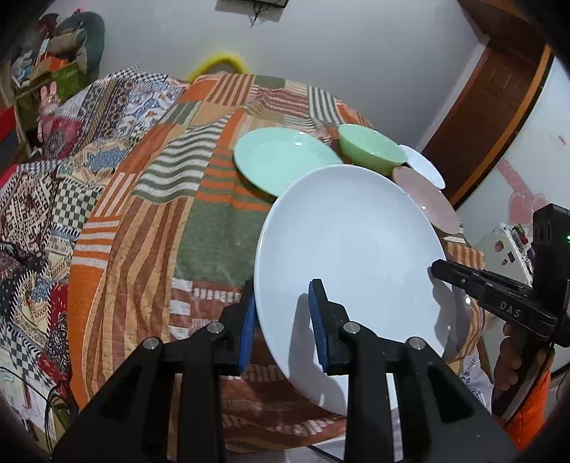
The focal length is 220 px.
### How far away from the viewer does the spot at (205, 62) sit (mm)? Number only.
1031

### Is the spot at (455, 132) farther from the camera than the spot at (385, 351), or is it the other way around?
spot at (455, 132)

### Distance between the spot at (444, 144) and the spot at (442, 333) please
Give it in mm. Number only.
2333

